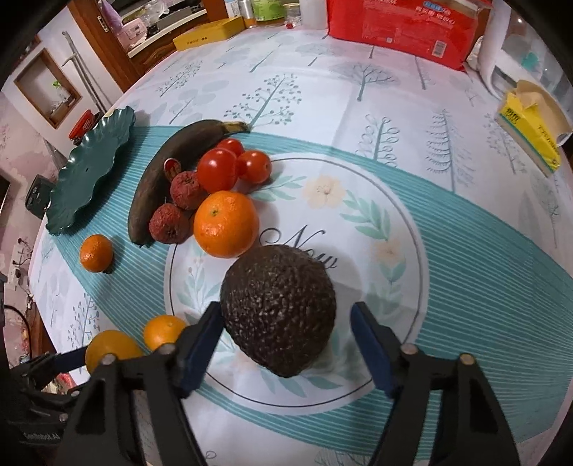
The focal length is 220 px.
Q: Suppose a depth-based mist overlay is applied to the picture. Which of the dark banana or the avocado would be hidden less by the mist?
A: the avocado
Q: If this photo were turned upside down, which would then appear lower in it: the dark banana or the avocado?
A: the dark banana
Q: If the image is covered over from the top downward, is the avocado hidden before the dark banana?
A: no
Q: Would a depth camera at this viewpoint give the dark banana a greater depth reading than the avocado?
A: yes
